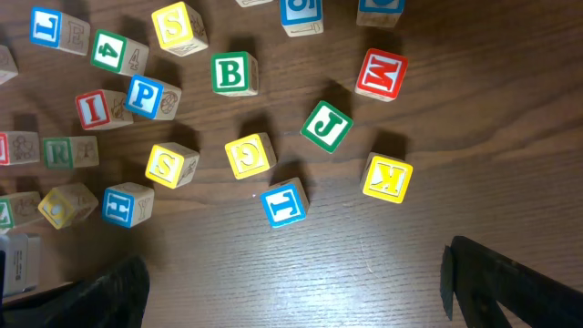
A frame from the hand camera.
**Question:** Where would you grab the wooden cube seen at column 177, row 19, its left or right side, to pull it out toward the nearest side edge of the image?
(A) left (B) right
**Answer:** (A)

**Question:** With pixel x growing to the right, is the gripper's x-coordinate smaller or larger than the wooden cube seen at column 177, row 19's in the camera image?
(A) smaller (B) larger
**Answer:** (B)

